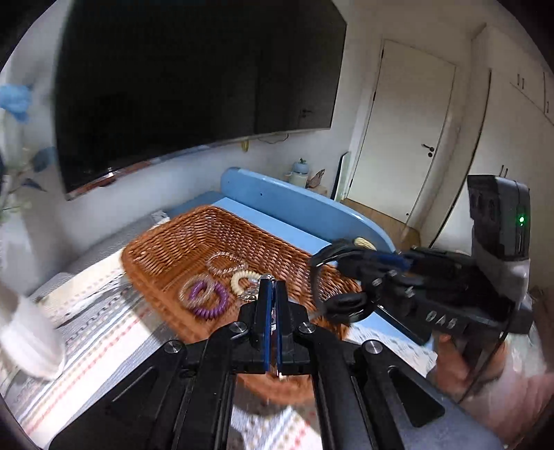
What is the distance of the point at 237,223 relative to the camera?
33.2 cm

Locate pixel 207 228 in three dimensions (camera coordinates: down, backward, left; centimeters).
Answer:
(-0.3, -35.3, 11.7)

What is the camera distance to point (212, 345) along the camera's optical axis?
0.068 m

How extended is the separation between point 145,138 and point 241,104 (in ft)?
0.656

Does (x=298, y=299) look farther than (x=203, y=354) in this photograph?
Yes

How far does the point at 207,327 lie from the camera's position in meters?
0.228

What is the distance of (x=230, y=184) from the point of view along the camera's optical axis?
49.5cm

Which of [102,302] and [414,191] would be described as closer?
[102,302]

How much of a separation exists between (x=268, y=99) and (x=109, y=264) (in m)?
0.448

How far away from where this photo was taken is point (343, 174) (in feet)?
6.629

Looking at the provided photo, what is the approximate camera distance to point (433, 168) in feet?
5.666

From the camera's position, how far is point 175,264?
30.2cm

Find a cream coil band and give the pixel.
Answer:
(244, 280)

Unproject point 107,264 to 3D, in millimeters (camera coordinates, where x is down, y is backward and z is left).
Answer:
(55, -256, 267)

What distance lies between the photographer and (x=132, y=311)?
230 mm

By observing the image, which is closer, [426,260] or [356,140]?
[426,260]

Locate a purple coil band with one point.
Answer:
(210, 299)

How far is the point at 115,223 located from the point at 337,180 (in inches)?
75.84

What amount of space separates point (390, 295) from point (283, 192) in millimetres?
342
